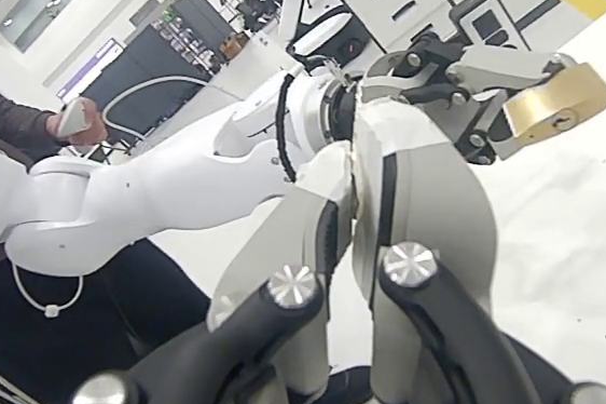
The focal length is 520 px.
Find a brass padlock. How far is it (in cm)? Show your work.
Location: (551, 108)
Edge pixels: (510, 128), (603, 80)
Apparent span = √((603 - 510)² + (128 - 80)²) = 105 px
Real span ≈ 4.5 cm
Distance = focal length × real span / apparent span = 520 × 4.5 / 105 = 22.3 cm
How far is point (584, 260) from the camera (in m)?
0.358
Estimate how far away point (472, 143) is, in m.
0.297
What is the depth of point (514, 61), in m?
0.259
